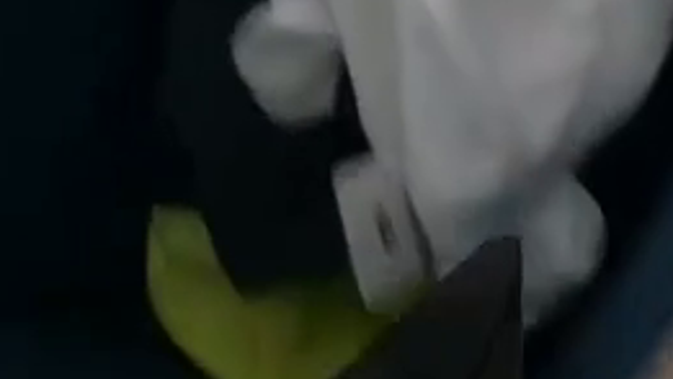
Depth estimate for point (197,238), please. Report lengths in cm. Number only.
41.2

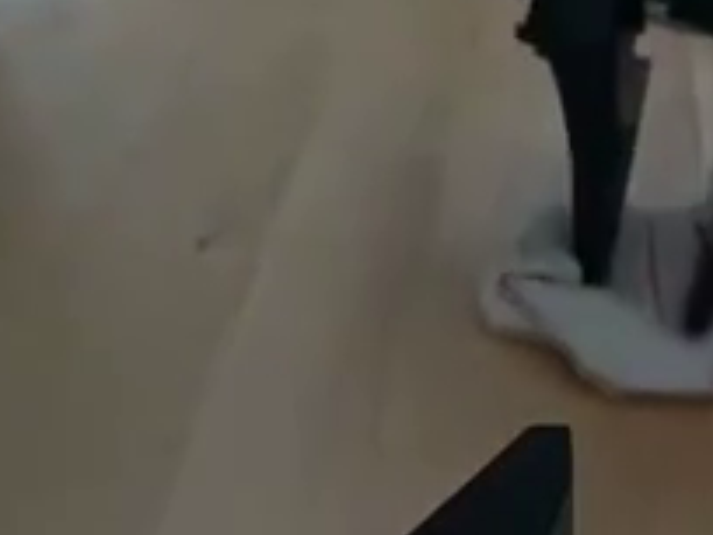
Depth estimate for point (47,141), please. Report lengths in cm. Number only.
35.2

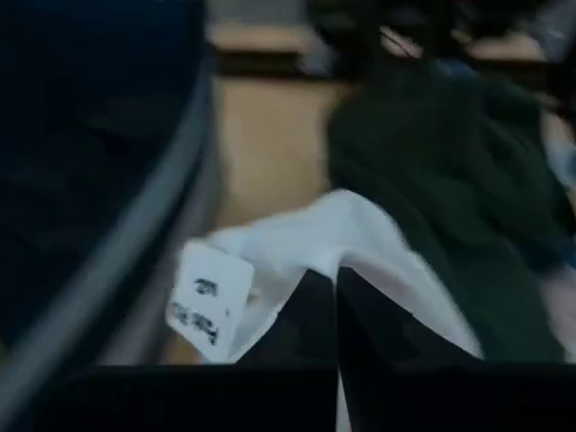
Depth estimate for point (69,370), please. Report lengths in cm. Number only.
21.9

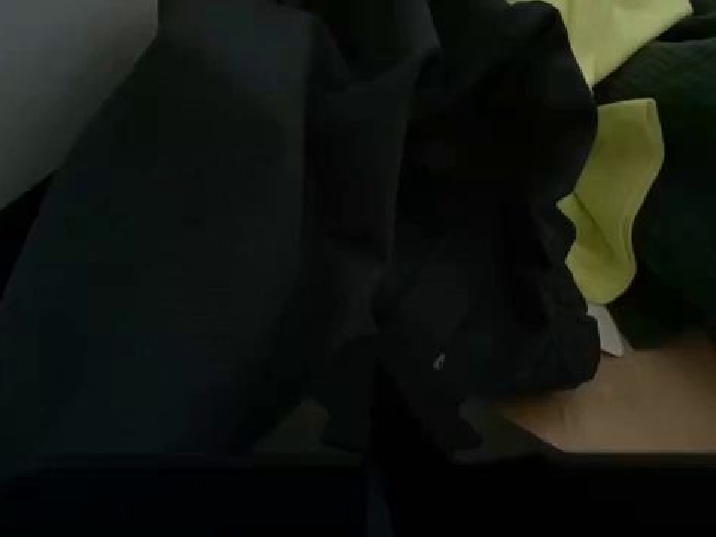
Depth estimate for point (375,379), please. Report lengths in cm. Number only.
8.2

